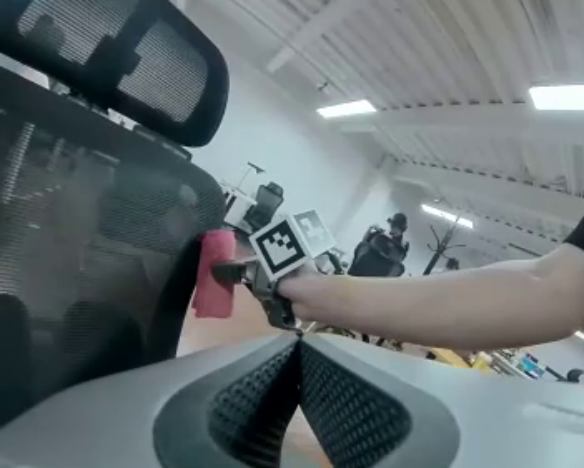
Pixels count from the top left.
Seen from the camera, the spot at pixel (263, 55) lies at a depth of 3518 millimeters.
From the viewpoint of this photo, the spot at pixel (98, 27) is 191 millimeters away.
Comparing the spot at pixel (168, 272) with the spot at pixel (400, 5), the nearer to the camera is the spot at pixel (168, 272).
